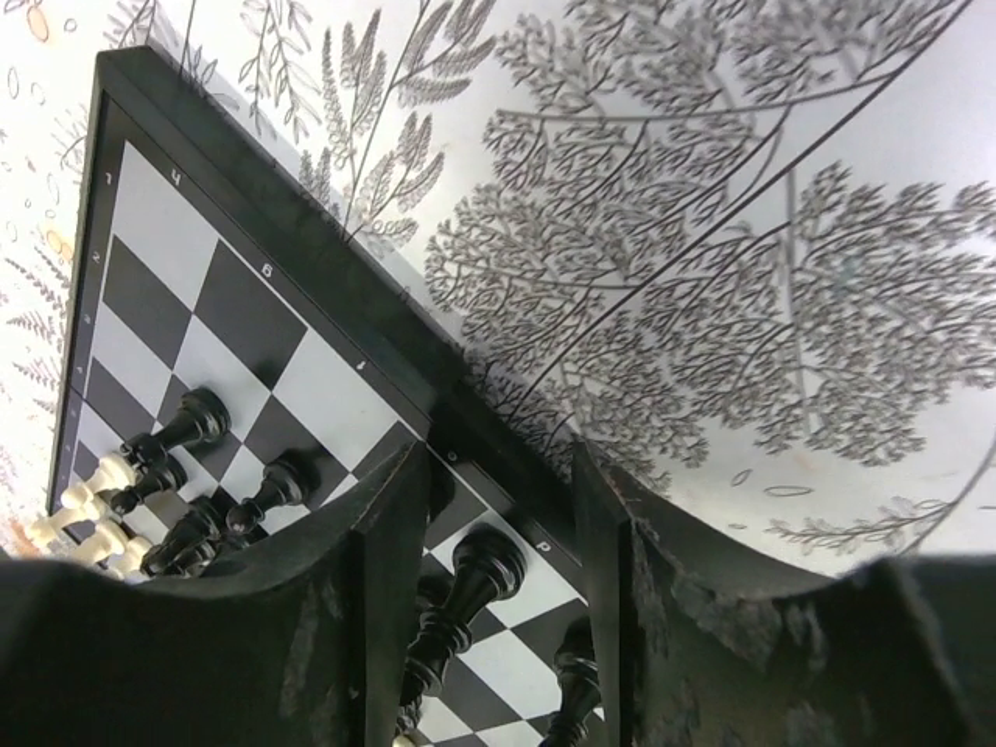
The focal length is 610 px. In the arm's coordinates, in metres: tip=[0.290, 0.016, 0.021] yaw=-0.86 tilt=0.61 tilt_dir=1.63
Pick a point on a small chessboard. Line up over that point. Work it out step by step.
Small chessboard: at (189, 302)
Going straight down, the gripper lands at: (497, 459)
Gap right in the image ~ -0.093 m
Gap up in the image ~ 0.026 m
Image right, in the arm's axes = (cos(yaw), sin(yaw)) = (cos(-0.86), sin(-0.86)) = (0.652, -0.758)
Image up, in the arm's axes = (-sin(yaw), cos(yaw)) = (0.758, 0.652)
Move = gap right * image right + gap up * image up = -0.093 * (0.652, -0.758) + 0.026 * (0.758, 0.652) = (-0.041, 0.087) m
Target = tip + move = (0.290, 0.016) + (-0.041, 0.087) = (0.249, 0.103) m
Distance to move = sqrt((-0.041)**2 + 0.087**2) = 0.096 m
Lined up before the move (within 0.02 m)? 0.096 >= 0.02, so no
